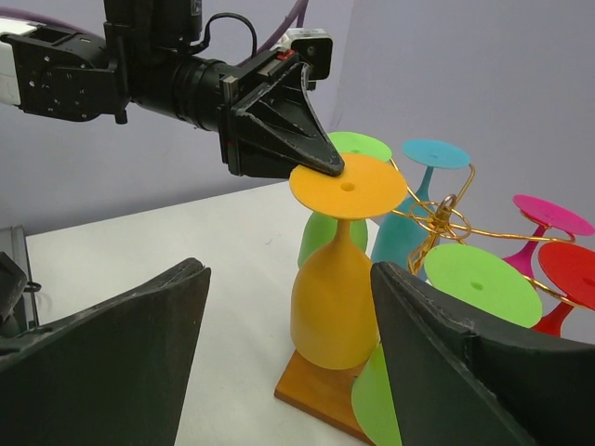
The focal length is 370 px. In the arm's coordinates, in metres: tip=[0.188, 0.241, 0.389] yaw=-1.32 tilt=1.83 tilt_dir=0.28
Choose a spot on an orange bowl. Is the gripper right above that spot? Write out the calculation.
Orange bowl: at (335, 308)
Where the gripper would land: below the picture
Offset right in the picture ~ 0.047 m
Offset up in the picture ~ 0.076 m
Picture right, in the arm's axes = (cos(yaw), sin(yaw)) = (cos(-1.32), sin(-1.32)) = (0.248, -0.969)
Picture up, in the arm's axes = (-sin(yaw), cos(yaw)) = (0.969, 0.248)
Move = offset right * picture right + offset up * picture up = 0.047 * (0.248, -0.969) + 0.076 * (0.969, 0.248) = (0.085, -0.027) m
New position = tip + move = (0.188, 0.241) + (0.085, -0.027) = (0.273, 0.214) m
Distance to move = sqrt(0.085**2 + (-0.027)**2) = 0.089 m
Lined up (within 0.02 m)? 0.089 >= 0.02, so no
